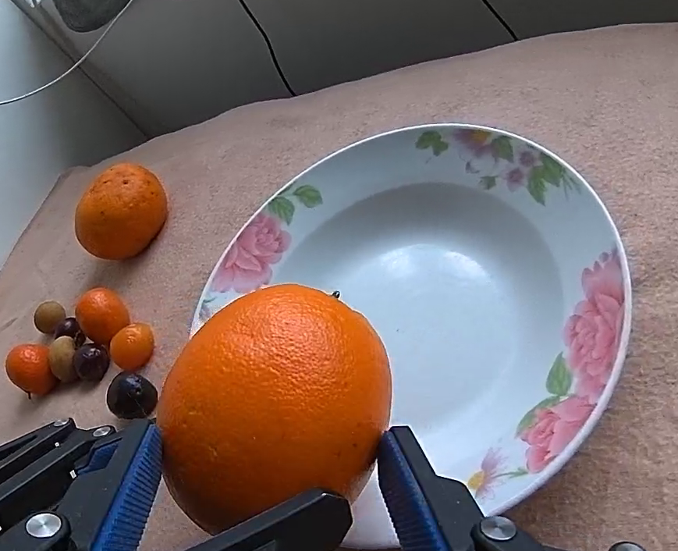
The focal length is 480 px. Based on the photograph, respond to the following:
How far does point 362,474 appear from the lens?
113mm

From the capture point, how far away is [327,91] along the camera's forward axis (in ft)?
1.108

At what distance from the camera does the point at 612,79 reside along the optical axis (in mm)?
223

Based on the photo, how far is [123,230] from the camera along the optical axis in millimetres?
300

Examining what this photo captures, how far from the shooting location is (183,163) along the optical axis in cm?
36.2

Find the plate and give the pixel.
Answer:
(605,256)

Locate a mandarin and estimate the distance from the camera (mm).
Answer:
(119,211), 296 mm

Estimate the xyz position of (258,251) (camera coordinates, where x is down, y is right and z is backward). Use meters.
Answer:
(-0.012, -0.038, -0.227)

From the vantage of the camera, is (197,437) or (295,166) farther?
(295,166)

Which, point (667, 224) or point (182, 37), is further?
point (182, 37)

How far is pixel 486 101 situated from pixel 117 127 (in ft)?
1.709

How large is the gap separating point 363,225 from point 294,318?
0.377 ft

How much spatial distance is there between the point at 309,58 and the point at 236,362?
42.9 cm

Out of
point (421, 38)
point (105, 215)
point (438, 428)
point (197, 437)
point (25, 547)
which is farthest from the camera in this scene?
point (421, 38)

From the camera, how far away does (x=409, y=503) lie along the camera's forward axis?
9.0cm

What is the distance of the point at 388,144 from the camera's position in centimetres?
22.2

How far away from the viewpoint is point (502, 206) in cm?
18.8

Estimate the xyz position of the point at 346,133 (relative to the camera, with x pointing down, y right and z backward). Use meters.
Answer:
(-0.088, 0.006, -0.292)

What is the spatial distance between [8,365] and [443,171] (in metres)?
0.297
